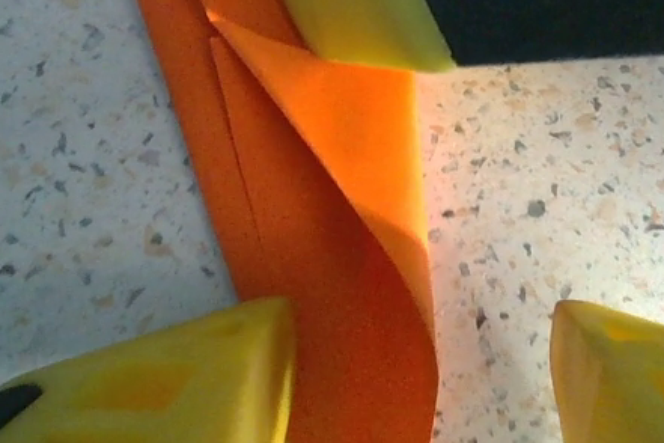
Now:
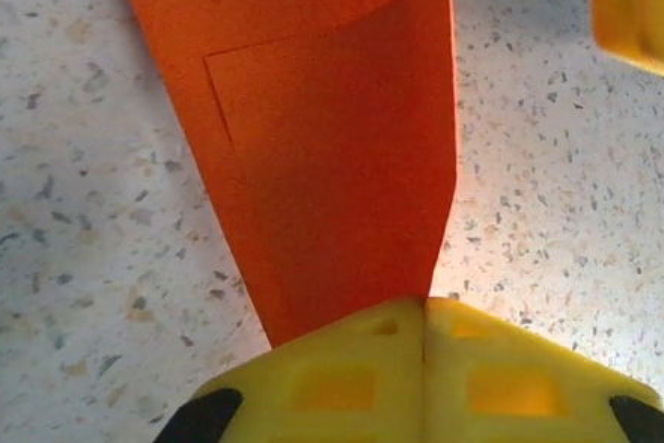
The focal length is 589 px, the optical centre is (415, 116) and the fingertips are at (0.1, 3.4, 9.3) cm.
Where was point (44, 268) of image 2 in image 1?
[67, 215]
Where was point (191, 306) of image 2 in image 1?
[208, 238]
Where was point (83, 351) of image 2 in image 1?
[109, 285]
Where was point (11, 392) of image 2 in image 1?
[52, 323]
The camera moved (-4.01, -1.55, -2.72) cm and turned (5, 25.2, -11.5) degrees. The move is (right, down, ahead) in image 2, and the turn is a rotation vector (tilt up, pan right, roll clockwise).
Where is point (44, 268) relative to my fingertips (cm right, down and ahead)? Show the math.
In image 1: (67, 215)
Lens distortion: small
Corrected for the turn = (67, 215) rotated by (-5, -25.2, 11.5) degrees = (-496, 190)
Disparity in x = -496 - 44 = -540 px
Pixels from centre = -496 - 415 = -911 px
Depth = (focal length × move right - pixels from centre × move ahead) / disparity = (589 × (-4.01) - (-911) × (-2.72)) / (-540) = (-2361.89 - 2477.92) / (-540) = -4839.81 / (-540) = 9.0 cm
Right of the camera = (x - centre x) × depth / focal length = (44 - 415) × 9.0 / 589 = -5.7 cm
Down from the camera = (y - centre y) × depth / focal length = (268 - 116) × 9.0 / 589 = 2.3 cm
From the fingertips = (right, down, depth) - fingertips = (-5.7, 2.3, 9.0) - (0.1, 3.4, 9.3) = (-5.8, -1.1, -0.3) cm
Between the fingers? no
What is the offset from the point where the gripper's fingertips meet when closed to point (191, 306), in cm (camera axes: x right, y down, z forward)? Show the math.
In image 1: (208, 238)
Lens distortion: small
Corrected for the turn = (208, 238) rotated by (-5, -25.2, 11.5) degrees = (-213, 252)
Disparity in x = -213 - 191 = -404 px
Pixels from centre = -213 - 415 = -628 px
Depth = (focal length × move right - pixels from centre × move ahead) / disparity = (589 × (-4.01) - (-628) × (-2.72)) / (-404) = (-2361.89 - 1708.16) / (-404) = -4070.05 / (-404) = 10.1 cm
Right of the camera = (x - centre x) × depth / focal length = (191 - 415) × 10.1 / 589 = -3.8 cm
Down from the camera = (y - centre y) × depth / focal length = (306 - 116) × 10.1 / 589 = 3.3 cm
From the fingertips = (right, down, depth) - fingertips = (-3.8, 3.3, 10.1) - (0.1, 3.4, 9.3) = (-3.9, -0.1, 0.8) cm
Between the fingers? maybe
